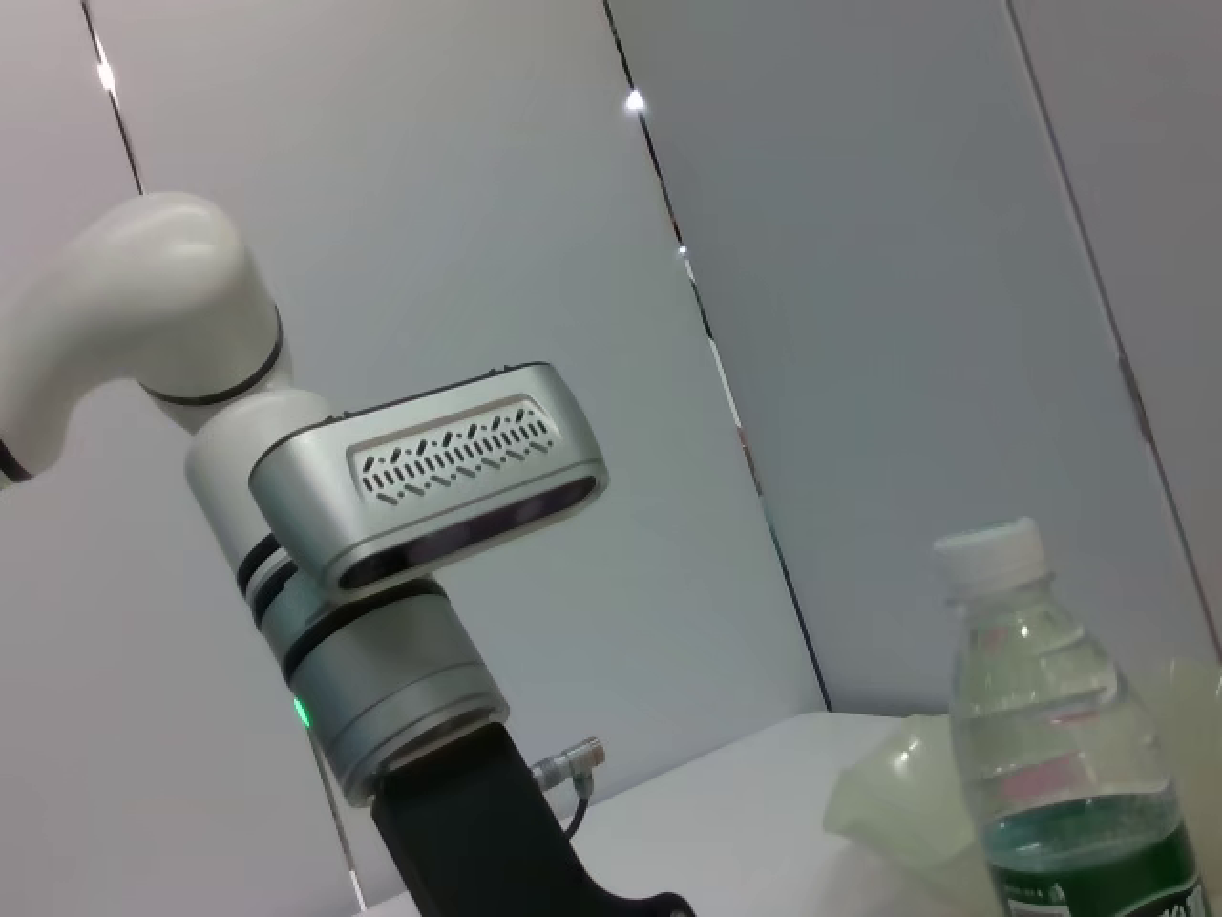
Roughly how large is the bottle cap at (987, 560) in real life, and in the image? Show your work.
Physical span ≈ 3.1 cm
Opposite edges: (941, 573), (1042, 545)
Span in pixels = √((1042 − 941)² + (573 − 545)²) = 105 px
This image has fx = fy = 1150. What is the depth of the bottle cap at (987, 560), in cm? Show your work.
Distance = focal length × physical span ÷ span in pixels = 1150 × 3.1 ÷ 105 = 34.0 cm
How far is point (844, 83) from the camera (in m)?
0.759
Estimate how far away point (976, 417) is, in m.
0.734
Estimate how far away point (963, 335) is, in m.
0.725
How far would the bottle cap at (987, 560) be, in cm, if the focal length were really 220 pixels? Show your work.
Distance = focal length × physical span ÷ span in pixels = 220 × 3.1 ÷ 105 = 6.5 cm
